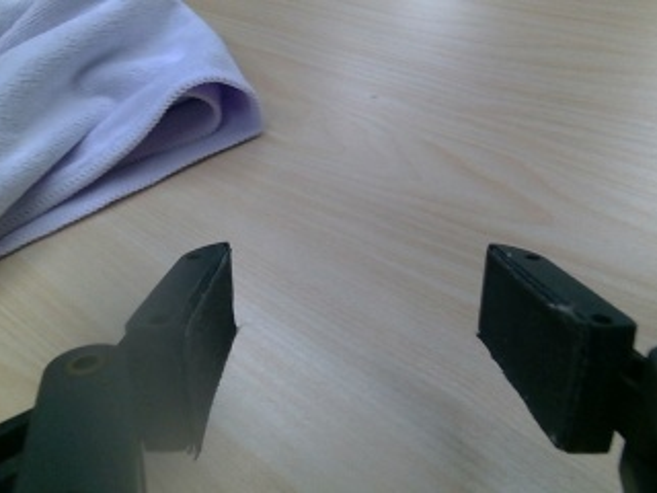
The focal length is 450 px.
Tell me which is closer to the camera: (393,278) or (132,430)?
(132,430)

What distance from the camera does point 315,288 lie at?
171 mm

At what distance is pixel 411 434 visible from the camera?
0.135 meters

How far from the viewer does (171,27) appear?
0.774 ft

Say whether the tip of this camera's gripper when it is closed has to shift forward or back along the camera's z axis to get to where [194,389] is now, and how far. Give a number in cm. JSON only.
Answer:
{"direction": "back", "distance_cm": 4.1}

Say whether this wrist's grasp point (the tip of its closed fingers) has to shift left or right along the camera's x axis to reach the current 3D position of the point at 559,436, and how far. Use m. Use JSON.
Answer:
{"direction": "right", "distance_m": 0.033}

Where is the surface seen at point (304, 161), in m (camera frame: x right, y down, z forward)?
(-0.012, -0.041, 0.217)

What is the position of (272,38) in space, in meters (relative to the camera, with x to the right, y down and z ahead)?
(-0.038, -0.139, 0.296)

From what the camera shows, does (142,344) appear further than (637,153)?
No

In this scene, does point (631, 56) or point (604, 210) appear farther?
point (631, 56)

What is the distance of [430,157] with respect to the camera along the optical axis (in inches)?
8.19

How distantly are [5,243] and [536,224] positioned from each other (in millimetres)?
234

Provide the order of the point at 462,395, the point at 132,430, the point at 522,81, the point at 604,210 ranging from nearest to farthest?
the point at 132,430 < the point at 462,395 < the point at 604,210 < the point at 522,81

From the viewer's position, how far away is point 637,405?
6.8 centimetres

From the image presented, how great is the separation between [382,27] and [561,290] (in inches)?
10.09

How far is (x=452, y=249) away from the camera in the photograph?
17.5 cm

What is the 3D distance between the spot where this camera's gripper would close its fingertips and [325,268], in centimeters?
6.4

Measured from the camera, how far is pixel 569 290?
0.079m

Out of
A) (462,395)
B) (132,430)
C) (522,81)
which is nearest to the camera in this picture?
(132,430)

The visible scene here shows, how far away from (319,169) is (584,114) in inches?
5.11

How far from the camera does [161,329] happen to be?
0.066m

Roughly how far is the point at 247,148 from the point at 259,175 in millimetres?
23

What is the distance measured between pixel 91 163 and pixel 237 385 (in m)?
0.132

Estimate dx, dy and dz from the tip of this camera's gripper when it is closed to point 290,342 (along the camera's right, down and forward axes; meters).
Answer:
(-0.020, 0.028, 0.046)

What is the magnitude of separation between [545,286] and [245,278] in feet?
0.399

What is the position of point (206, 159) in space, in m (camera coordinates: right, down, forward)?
(-0.062, -0.044, 0.226)

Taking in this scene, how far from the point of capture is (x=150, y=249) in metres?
0.192
